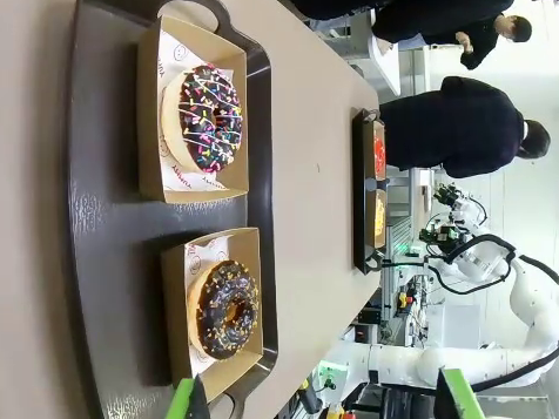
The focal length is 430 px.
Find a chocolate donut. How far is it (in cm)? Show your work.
Location: (228, 310)
Edge pixels: (227, 261), (227, 358)
Size in the image = 358 - 261 = 97 px
Real size ≈ 9.2 cm
Distance = focal length × real size / size in the image = 430 × 9.2 / 97 = 40.8 cm
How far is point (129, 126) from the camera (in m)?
0.295
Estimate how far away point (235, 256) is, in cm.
43.9
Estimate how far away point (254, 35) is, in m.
0.479
